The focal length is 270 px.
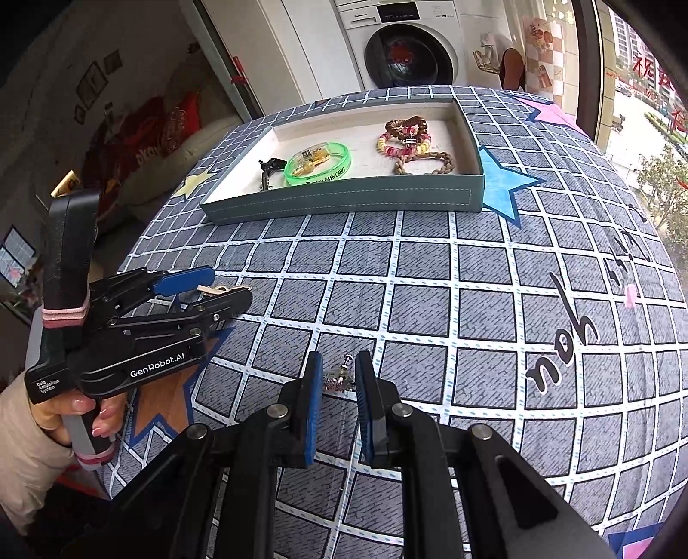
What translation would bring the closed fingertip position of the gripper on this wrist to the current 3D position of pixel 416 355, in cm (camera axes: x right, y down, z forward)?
(4.4, -0.1, 1.4)

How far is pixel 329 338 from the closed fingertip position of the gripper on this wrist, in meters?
0.038

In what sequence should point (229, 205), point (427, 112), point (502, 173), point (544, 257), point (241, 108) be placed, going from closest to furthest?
1. point (544, 257)
2. point (502, 173)
3. point (229, 205)
4. point (427, 112)
5. point (241, 108)

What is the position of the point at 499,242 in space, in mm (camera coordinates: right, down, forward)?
(119, -38, 164)

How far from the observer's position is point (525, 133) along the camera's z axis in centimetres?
22.8

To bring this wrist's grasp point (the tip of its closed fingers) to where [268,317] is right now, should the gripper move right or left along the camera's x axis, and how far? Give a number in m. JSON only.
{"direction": "left", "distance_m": 0.051}

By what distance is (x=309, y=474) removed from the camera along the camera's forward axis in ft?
0.400

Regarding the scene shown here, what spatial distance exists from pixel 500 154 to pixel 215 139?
1.285m

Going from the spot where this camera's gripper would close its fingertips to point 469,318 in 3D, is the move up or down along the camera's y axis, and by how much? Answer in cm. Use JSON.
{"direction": "up", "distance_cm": 2.2}

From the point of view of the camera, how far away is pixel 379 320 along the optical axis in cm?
16.2

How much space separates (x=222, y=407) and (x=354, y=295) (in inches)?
4.72

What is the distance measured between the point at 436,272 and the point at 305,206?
5.20 inches

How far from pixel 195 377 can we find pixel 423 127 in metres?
0.326

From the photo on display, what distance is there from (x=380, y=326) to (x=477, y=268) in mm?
77

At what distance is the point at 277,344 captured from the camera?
0.174m

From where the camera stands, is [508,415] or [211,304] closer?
[508,415]

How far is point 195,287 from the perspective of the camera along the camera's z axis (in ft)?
0.713

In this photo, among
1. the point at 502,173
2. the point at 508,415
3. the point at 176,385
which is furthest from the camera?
the point at 502,173

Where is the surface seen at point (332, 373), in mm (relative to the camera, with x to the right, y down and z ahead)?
(-2, 47, 151)

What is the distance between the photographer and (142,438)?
160mm

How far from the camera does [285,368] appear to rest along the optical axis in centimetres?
16.3

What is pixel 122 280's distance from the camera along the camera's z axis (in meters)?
0.172

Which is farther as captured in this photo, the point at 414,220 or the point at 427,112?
the point at 427,112

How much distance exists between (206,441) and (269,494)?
26 mm

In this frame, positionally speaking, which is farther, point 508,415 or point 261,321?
point 261,321

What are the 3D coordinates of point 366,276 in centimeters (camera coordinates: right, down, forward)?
(2.1, -1.2, 18.2)

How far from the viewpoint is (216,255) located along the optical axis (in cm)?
25.2
